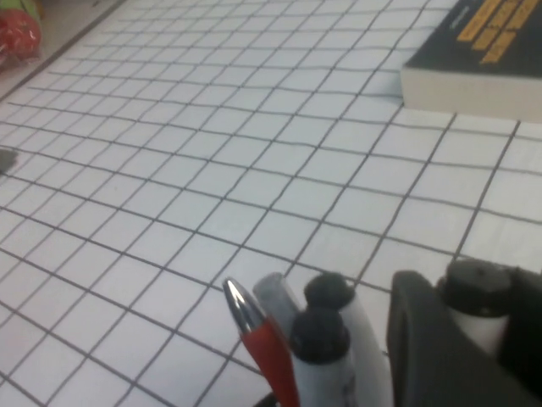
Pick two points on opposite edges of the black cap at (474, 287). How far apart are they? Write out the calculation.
True size ≈ 1.2 cm
Edge pixels: (471, 314), (479, 260)
Size in pixels = sqrt((479 - 471)^2 + (314 - 260)^2) = 55 px
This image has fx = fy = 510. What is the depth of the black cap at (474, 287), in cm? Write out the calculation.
Distance = focal length * true size / size in pixels = 510 * 1.2 / 55 = 11.1 cm
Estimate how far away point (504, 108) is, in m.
0.392
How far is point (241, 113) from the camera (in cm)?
53.2
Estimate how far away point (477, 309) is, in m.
0.104
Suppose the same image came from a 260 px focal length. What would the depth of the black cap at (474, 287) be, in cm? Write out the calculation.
Distance = focal length * true size / size in pixels = 260 * 1.2 / 55 = 5.7 cm
